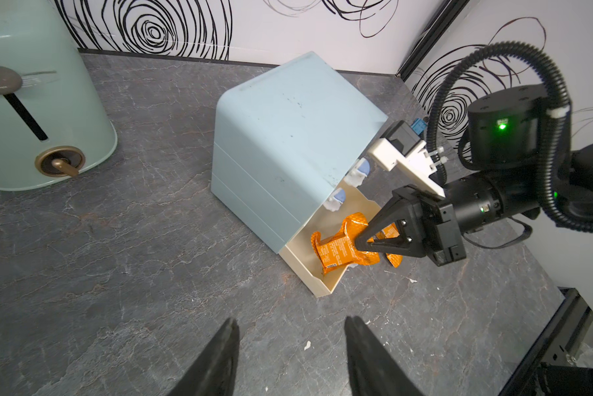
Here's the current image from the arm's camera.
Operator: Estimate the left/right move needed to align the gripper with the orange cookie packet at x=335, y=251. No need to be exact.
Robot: 6 cm to the right.
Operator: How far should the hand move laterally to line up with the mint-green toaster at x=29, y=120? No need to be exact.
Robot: 23 cm to the left.
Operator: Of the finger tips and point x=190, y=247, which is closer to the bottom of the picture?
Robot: The finger tips.
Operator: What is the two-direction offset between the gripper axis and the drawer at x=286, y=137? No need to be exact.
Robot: 1 cm to the left, then 4 cm up.
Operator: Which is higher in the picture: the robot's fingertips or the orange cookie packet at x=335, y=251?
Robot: The orange cookie packet at x=335, y=251.
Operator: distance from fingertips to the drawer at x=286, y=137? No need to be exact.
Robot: 15 cm.
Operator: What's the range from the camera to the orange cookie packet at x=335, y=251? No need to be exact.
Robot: 29 cm.
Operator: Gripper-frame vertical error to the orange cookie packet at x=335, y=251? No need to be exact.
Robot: 10 cm down.
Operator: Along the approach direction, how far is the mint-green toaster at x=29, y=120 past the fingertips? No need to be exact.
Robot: 14 cm.
